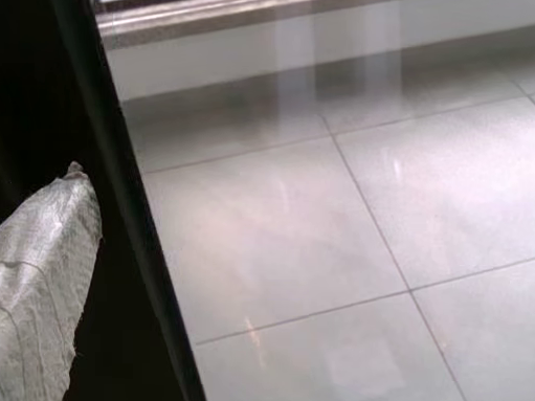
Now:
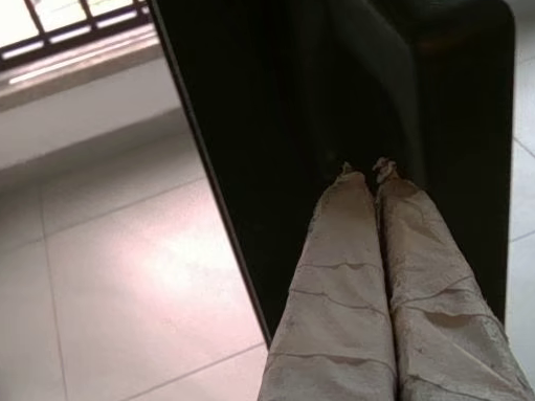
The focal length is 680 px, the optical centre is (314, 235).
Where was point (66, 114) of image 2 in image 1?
[147, 67]
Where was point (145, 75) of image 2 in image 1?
[229, 41]
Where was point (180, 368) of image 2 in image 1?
[241, 323]
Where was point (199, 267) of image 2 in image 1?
[265, 231]
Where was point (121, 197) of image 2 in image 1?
[193, 154]
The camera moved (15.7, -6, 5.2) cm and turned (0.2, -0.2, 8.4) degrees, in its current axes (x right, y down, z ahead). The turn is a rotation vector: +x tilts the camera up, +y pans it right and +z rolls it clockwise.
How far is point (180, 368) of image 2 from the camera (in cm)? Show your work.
In image 1: (241, 323)
Lens distortion: small
Without the rotation = (241, 323) rotated by (-0.2, 0.2, -8.4) degrees = (257, 335)
Disparity in x = 257 - 180 = 77 px
Pixels from centre = 257 - 314 = -57 px
Depth = (focal length * move right - pixels from centre * move ahead) / disparity = (680 * 15.7 - (-57) * 5.2) / 77 = (10676 - (-296.4)) / 77 = 10972.4 / 77 = 142.5 cm
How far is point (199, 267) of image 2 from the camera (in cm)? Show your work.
In image 1: (265, 231)
Lens distortion: small
Without the rotation = (265, 231) rotated by (-0.2, 0.2, -8.4) degrees = (267, 240)
Disparity in x = 267 - 199 = 68 px
Pixels from centre = 267 - 314 = -47 px
Depth = (focal length * move right - pixels from centre * move ahead) / disparity = (680 * 15.7 - (-47) * 5.2) / 68 = (10676 - (-244.4)) / 68 = 10920.4 / 68 = 160.6 cm
